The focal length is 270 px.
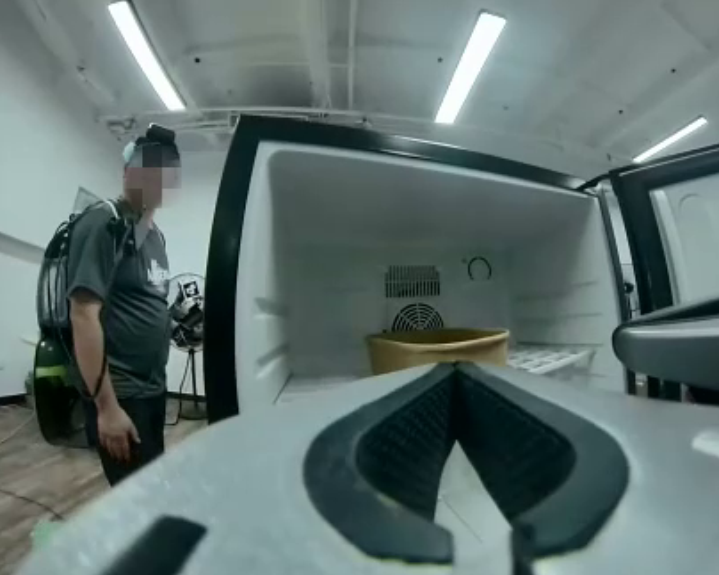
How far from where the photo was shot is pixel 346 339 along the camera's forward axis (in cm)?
37.6

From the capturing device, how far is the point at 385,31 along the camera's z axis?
1859 millimetres

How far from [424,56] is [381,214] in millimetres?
2956

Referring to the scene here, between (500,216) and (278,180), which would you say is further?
(500,216)

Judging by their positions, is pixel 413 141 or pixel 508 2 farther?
pixel 508 2

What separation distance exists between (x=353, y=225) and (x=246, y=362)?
7.74 inches

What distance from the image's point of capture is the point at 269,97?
2.734 metres

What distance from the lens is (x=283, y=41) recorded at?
1985mm

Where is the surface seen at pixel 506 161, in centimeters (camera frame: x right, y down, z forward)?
(14.1, -12.4, 21.7)

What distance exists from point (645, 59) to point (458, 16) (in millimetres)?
2446

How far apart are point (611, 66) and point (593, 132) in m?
1.387

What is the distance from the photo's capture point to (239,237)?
176mm

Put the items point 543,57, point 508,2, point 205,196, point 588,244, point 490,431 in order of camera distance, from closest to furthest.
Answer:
point 490,431 < point 588,244 < point 508,2 < point 543,57 < point 205,196

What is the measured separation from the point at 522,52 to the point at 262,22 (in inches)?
104.46

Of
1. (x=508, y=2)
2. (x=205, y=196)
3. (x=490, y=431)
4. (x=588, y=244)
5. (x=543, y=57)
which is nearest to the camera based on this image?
(x=490, y=431)

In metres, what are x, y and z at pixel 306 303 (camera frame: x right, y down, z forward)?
(-0.070, 0.022, 0.373)

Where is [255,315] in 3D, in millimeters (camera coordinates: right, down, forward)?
(-70, 20, 189)

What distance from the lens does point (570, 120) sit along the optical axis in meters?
2.564

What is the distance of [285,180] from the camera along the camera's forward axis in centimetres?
21.4

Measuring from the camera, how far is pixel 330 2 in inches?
61.70

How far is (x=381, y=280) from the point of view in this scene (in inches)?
15.57

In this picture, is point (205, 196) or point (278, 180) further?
point (205, 196)

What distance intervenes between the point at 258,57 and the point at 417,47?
163.2 centimetres
